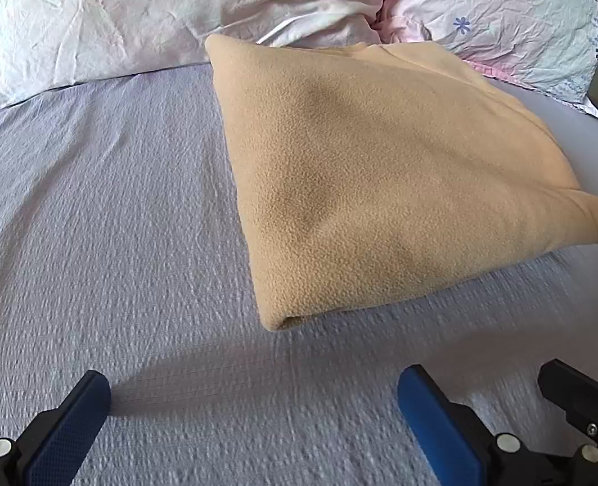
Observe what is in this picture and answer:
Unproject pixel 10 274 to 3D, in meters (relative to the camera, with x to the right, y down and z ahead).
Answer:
(-0.140, 0.012, 0.126)

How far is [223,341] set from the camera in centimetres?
11.8

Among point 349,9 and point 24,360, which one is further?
point 349,9

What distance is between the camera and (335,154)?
0.133m

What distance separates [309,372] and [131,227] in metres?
0.107

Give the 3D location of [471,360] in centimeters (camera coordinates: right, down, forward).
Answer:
(7.1, 4.5, 12.2)

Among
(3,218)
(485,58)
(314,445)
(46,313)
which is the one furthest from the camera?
(485,58)

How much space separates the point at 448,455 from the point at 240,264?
0.351 feet

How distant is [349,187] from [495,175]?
0.073 meters

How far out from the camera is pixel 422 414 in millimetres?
92

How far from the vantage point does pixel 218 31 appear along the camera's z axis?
28.9 centimetres

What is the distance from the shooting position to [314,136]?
0.444 feet

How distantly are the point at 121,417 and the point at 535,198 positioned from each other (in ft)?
0.616

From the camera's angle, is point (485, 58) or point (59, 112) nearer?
point (59, 112)

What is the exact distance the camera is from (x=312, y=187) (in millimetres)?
125

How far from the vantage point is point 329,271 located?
0.110 m

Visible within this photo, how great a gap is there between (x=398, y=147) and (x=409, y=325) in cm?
7.4

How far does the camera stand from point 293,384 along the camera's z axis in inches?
4.31

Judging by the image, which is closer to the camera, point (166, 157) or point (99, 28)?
point (166, 157)

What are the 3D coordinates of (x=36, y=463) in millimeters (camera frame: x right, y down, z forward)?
(-58, 49, 49)

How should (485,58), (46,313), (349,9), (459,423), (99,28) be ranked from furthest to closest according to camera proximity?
(485,58)
(349,9)
(99,28)
(46,313)
(459,423)

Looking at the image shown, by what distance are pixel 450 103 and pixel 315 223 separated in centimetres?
11.5

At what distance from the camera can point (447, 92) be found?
17.2 cm
